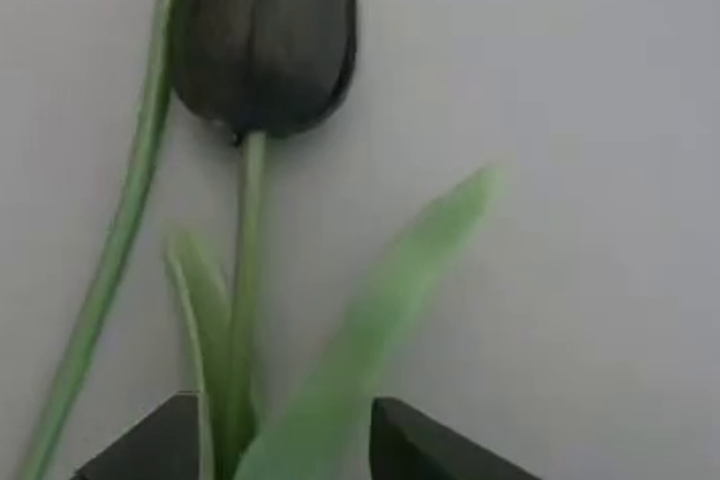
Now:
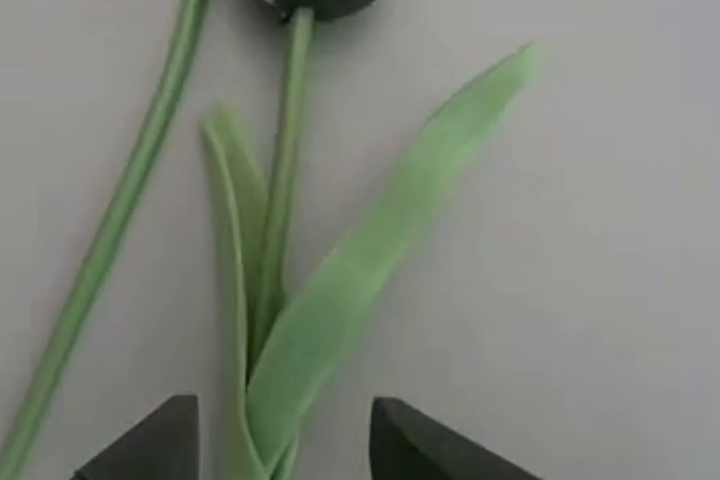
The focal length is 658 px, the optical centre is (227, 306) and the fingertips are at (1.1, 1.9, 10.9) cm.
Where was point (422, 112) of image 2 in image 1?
[388, 227]
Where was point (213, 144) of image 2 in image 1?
[176, 274]
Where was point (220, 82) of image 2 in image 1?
[177, 200]
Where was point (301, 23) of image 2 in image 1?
[253, 145]
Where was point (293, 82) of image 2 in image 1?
[250, 203]
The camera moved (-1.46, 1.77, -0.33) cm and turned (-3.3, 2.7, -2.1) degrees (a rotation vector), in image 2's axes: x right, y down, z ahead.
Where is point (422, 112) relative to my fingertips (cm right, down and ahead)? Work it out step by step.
Match in image 1: (388, 227)
Lens distortion: small
Corrected for the turn = (388, 227) rotated by (3.3, -2.7, 2.1) degrees = (360, 195)
Shift in y = 195 - 112 = 83 px
Pixels from centre = 195 - 306 = -111 px
Depth = (focal length · move down - pixels from centre · move ahead) / shift = (658 · 1.77 - (-111) · (-0.33)) / 83 = (1164.66 - 36.63) / 83 = 1128.03 / 83 = 13.6 cm
Right of the camera = (x - centre x) · depth / focal length = (422 - 227) · 13.6 / 658 = 4.0 cm
Down from the camera = (y - centre y) · depth / focal length = (112 - 306) · 13.6 / 658 = -4.0 cm
From the fingertips = (right, down, depth) - fingertips = (4.0, -4.0, 13.6) - (1.1, 1.9, 10.9) = (2.9, -5.9, 2.7) cm
Is that point where the fingertips would close? no
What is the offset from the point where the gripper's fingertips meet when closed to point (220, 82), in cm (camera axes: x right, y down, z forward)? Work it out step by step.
Match in image 1: (177, 200)
Lens distortion: small
Corrected for the turn = (177, 200) rotated by (3.3, -2.7, 2.1) degrees = (150, 158)
Shift in y = 158 - 82 = 76 px
Pixels from centre = 158 - 306 = -148 px
Depth = (focal length · move down - pixels from centre · move ahead) / shift = (658 · 1.77 - (-148) · (-0.33)) / 76 = (1164.66 - 48.84) / 76 = 1115.82 / 76 = 14.7 cm
Right of the camera = (x - centre x) · depth / focal length = (220 - 227) · 14.7 / 658 = -0.2 cm
Down from the camera = (y - centre y) · depth / focal length = (82 - 306) · 14.7 / 658 = -5.0 cm
From the fingertips = (right, down, depth) - fingertips = (-0.2, -5.0, 14.7) - (1.1, 1.9, 10.9) = (-1.3, -6.9, 3.8) cm
Is that point where the fingertips would close? no
